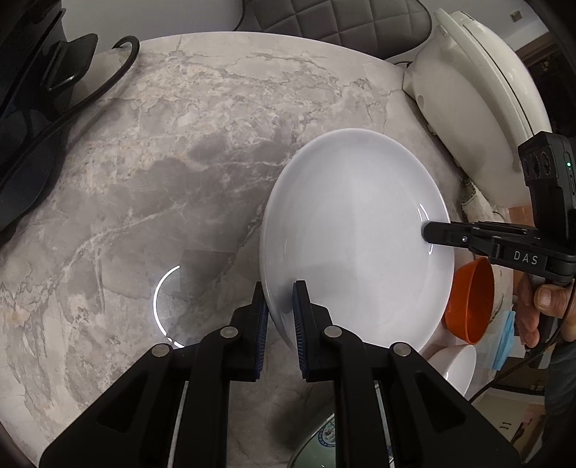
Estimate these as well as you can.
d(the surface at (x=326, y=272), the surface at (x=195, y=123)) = 159 mm
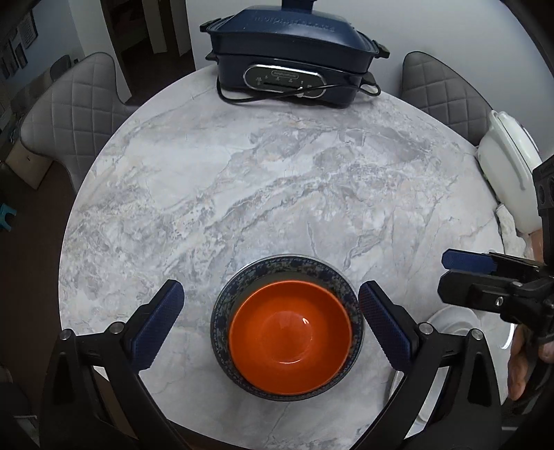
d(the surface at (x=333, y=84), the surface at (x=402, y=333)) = 382 mm
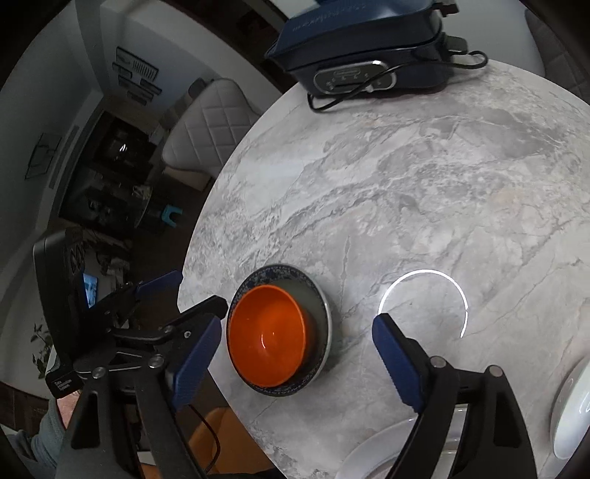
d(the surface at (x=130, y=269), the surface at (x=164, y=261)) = 1766 mm
